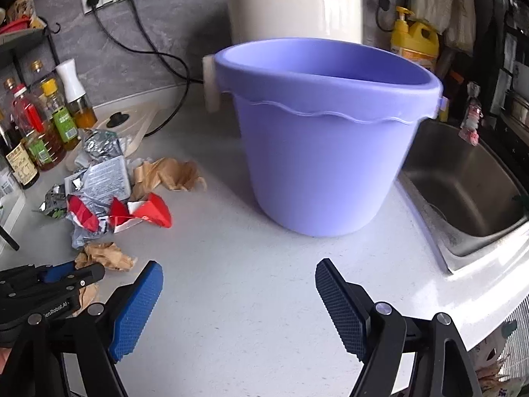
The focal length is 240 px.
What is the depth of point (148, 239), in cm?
25.4
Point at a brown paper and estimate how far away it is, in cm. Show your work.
Pixel: (170, 173)
Edges: (162, 158), (167, 188)
Apparent size = √((167 − 162)² + (188 − 158)²) = 30 px
Actual size ≈ 4.2 cm
Depth = focal length × actual size ÷ apparent size = 240 × 4.2 ÷ 30 = 33.6 cm
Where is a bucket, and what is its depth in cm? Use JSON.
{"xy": [330, 114], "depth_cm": 11.1}
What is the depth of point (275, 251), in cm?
22.7
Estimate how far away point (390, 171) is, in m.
0.157
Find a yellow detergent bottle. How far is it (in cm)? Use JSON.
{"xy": [411, 45], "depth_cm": 33.7}
